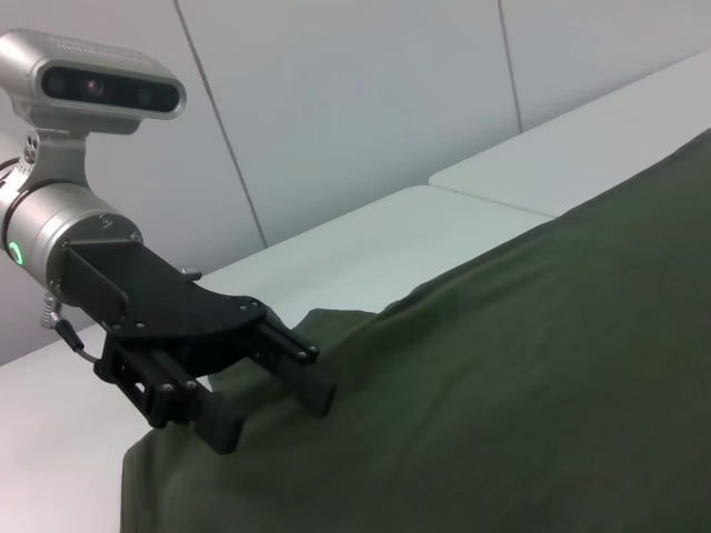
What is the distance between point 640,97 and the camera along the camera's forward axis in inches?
35.91

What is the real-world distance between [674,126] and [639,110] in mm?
95

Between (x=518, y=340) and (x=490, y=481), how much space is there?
5.23 inches

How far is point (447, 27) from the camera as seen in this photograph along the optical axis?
0.85 metres

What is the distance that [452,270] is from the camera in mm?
599

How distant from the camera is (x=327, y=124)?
0.82 m

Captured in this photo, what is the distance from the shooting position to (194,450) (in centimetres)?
45.9

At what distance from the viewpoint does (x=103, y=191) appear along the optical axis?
2.352 ft

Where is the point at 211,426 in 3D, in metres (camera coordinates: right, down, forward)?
(-0.072, 0.076, 0.322)

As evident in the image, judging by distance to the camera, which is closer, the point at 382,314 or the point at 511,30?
the point at 382,314

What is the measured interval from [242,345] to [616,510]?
0.689ft

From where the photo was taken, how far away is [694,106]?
817 mm

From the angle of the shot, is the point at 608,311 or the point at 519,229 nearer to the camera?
the point at 608,311

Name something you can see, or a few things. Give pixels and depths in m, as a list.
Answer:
- cloth (532, 389): 0.423 m

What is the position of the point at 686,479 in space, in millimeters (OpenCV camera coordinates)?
(157, 102, 330)

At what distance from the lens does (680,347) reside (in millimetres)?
419

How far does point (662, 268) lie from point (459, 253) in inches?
7.32

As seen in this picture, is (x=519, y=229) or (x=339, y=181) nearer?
(x=519, y=229)
